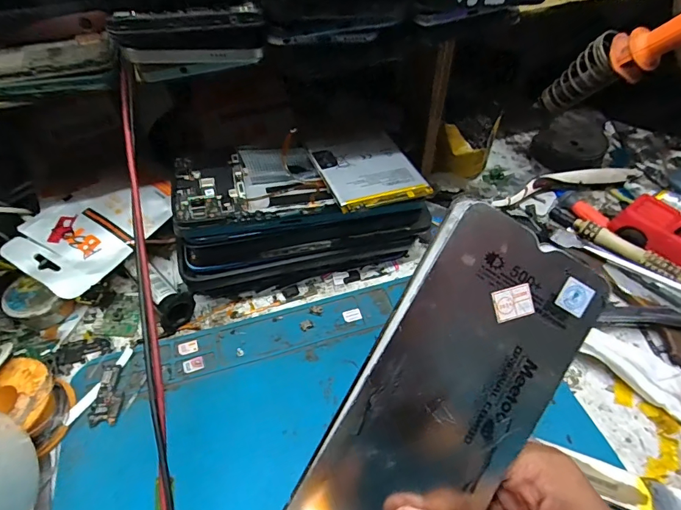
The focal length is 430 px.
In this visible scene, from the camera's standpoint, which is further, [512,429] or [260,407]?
[260,407]

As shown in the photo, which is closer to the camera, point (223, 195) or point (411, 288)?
point (411, 288)

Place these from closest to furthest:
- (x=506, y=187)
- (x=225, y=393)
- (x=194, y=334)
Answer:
(x=225, y=393), (x=194, y=334), (x=506, y=187)

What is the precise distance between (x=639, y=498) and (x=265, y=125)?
13.04 inches

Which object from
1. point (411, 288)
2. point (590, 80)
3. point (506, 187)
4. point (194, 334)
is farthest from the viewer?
point (506, 187)

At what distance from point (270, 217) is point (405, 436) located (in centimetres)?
15.1

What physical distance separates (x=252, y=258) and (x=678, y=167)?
0.410 metres

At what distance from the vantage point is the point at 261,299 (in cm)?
31.4

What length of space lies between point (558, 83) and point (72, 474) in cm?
44.1

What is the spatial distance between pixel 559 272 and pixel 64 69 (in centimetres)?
26.7

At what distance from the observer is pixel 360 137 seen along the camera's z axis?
0.311m

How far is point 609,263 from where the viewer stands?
315 mm

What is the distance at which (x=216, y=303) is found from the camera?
314mm

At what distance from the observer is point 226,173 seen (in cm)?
27.9

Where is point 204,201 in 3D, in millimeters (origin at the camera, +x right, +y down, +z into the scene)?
(-83, -32, 260)

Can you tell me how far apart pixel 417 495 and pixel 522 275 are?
0.097 meters

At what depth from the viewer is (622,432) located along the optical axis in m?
0.247

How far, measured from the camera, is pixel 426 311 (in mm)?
161

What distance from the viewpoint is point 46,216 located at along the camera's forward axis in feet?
1.003

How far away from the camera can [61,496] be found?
0.227 metres

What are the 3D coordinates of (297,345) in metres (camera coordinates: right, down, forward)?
(-0.029, 0.061, 0.286)

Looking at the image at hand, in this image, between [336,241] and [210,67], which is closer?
[210,67]

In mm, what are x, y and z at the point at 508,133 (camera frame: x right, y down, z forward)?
(179, -129, 453)
